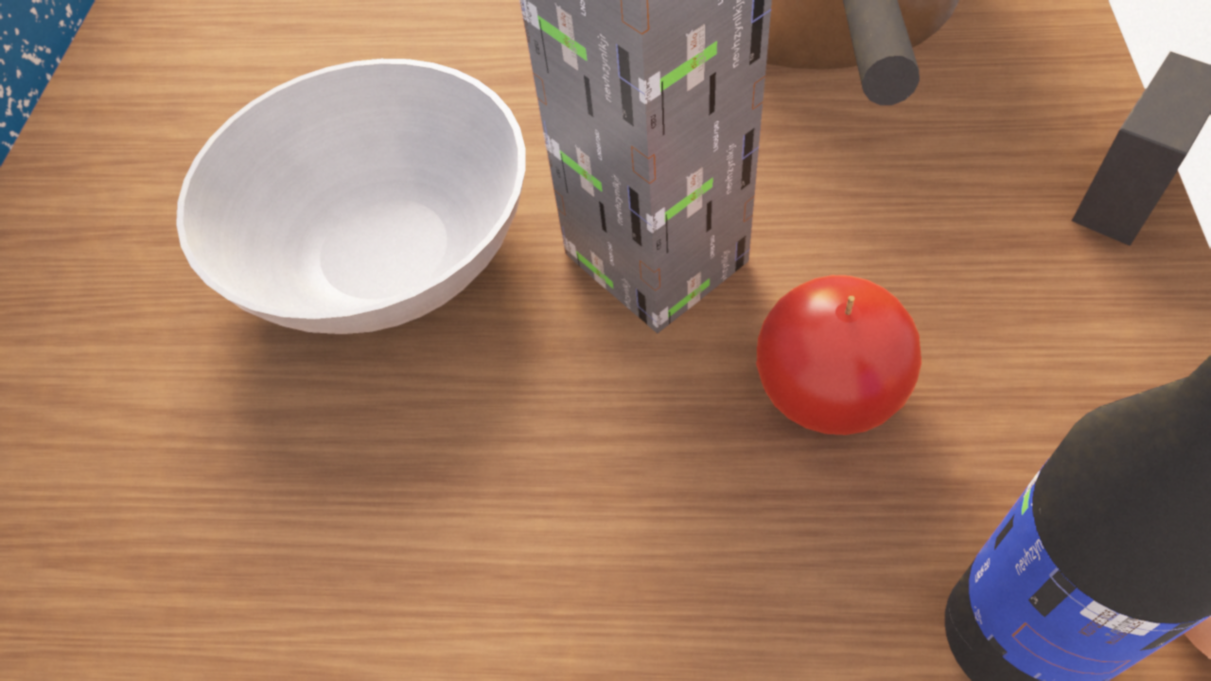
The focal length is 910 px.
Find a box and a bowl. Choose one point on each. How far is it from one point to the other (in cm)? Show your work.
Box: pixel (1149, 148), depth: about 42.4 cm
Bowl: pixel (354, 196), depth: about 52.4 cm
Difference across the image: about 39.8 cm
Depth difference = 52.4 - 42.4 = 10.0 cm
Straight-line distance = sqrt(difference across the image^2 + depth difference^2) = sqrt(39.8^2 + 10.0^2) = 41.0 cm
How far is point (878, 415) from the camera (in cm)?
38.6
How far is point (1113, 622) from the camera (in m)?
0.26
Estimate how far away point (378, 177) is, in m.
0.53
